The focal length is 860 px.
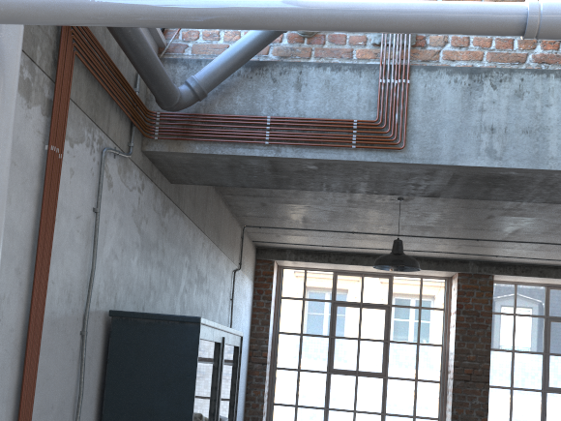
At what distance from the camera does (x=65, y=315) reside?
440cm

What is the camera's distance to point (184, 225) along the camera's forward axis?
24.9ft

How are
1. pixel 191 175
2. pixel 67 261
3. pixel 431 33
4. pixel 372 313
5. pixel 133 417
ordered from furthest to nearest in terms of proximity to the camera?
pixel 372 313 > pixel 191 175 > pixel 133 417 > pixel 67 261 > pixel 431 33

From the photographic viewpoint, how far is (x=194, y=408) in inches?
207

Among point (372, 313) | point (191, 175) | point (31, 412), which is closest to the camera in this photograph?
point (31, 412)

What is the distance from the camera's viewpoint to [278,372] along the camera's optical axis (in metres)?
14.5

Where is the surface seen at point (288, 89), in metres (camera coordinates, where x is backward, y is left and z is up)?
(-5.86, -0.05, 0.82)

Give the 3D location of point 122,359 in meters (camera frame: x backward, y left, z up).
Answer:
(-5.07, 0.95, -0.90)

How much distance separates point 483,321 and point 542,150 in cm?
843

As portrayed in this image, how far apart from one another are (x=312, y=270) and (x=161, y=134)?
30.1 ft

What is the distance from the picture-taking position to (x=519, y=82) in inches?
227

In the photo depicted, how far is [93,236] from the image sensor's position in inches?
190

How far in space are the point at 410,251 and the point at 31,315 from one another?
9824 mm

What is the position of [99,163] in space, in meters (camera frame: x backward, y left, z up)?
(-4.87, 1.04, 0.27)

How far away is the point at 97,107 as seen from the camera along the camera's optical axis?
15.7 feet

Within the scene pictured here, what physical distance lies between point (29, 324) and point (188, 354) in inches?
56.5

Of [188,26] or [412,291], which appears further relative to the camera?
[412,291]

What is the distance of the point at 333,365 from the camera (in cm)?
1447

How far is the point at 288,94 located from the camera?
19.2 ft

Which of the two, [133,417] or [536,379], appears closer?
[133,417]

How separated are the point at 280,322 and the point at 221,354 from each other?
8564 mm

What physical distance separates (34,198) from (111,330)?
148cm
